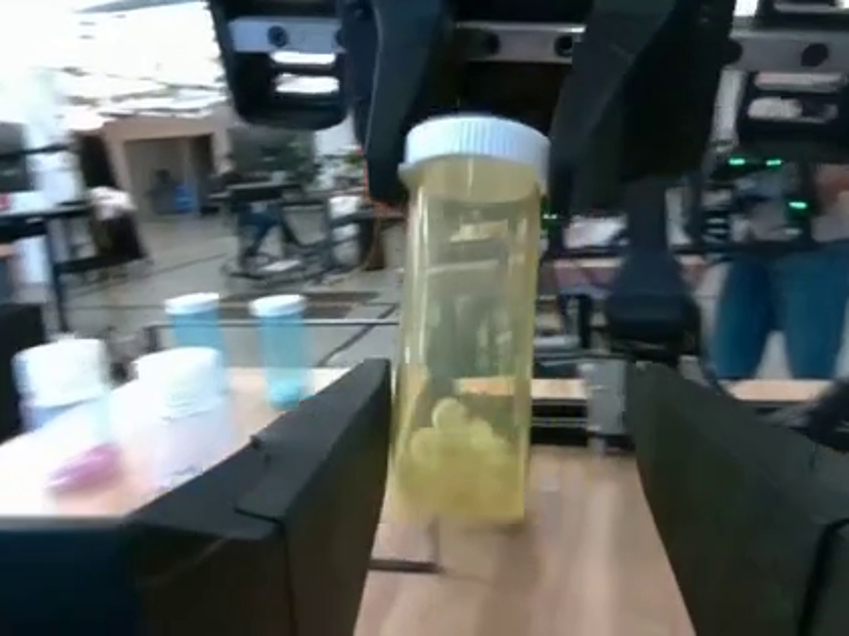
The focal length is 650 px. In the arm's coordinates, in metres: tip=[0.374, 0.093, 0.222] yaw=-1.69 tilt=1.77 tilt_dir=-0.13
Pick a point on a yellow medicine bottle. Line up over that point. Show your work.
Yellow medicine bottle: pixel (460, 348)
Spot straight below the gripper: (524, 393)
Error right in the picture ≈ -0.010 m
Error up in the picture ≈ -0.006 m, ignoring height (the point only appears above the landing spot because of the viewpoint)
Picture right, in the arm's axes = (cos(yaw), sin(yaw)) = (cos(-1.69), sin(-1.69)) = (-0.119, -0.993)
Picture up, in the arm's axes = (-sin(yaw), cos(yaw)) = (0.993, -0.119)
Move = error right × picture right + error up × picture up = -0.010 × (-0.119, -0.993) + (-0.006) × (0.993, -0.119) = (-0.005, 0.011) m
New position = tip + move = (0.374, 0.093) + (-0.005, 0.011) = (0.369, 0.104) m
Length of the move = √((-0.005)² + 0.011²) = 0.012 m
Lined up to begin with (within 0.02 m)? 0.012 < 0.02, so yes
